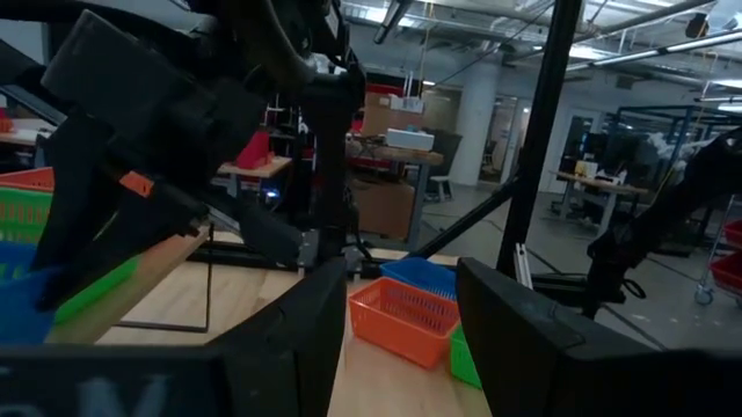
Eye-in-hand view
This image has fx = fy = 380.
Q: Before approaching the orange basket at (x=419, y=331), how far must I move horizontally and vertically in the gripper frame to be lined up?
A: Right 0.049 m, then down 0.259 m.
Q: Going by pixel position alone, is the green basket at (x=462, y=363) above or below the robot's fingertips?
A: Below.
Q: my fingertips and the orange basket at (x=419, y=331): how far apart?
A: 0.409 m.
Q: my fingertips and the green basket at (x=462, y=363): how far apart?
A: 0.424 m.
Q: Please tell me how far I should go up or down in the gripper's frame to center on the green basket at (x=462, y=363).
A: Down 0.292 m.
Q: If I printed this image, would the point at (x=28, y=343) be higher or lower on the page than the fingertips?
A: Lower.
